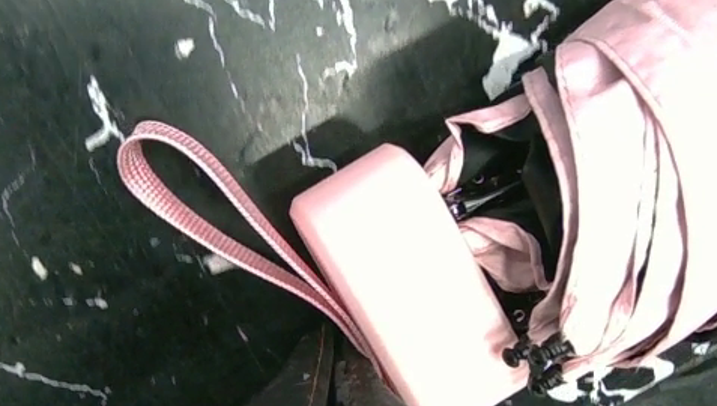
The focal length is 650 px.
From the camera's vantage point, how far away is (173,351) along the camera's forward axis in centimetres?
13.7

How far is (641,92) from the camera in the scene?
0.117 m

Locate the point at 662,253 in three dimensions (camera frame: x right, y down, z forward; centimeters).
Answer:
(5.6, 0.9, 12.0)

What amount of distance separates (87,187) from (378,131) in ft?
0.191

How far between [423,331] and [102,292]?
0.064 meters

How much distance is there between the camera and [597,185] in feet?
0.384

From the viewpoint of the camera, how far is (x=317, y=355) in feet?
0.400

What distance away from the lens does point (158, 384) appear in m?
0.138

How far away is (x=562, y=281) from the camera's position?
12.1 centimetres

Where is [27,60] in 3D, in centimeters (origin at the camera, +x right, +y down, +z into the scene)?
(-5.7, -2.4, 11.3)

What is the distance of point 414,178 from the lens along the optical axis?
12.0 cm

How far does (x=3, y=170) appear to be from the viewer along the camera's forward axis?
11.7 centimetres

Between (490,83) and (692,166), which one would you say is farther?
(490,83)

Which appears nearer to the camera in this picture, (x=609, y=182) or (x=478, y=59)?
(x=609, y=182)

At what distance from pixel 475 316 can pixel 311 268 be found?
36 mm

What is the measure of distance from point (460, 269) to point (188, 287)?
0.056 m

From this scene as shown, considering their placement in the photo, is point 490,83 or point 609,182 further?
point 490,83

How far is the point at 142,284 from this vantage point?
13.0cm

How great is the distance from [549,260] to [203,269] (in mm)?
70

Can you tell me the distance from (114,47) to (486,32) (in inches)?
2.88

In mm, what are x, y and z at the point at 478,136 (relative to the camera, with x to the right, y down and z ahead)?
(25, -14, 137)
